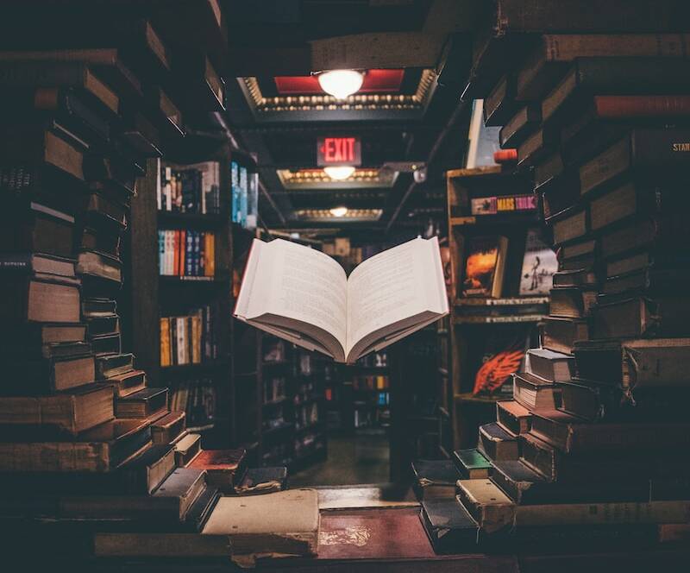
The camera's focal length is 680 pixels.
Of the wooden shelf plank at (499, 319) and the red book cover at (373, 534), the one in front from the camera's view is the red book cover.
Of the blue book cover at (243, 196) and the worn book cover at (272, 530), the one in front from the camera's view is the worn book cover.
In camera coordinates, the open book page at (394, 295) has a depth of 946 mm.
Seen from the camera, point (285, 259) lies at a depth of 997 mm.
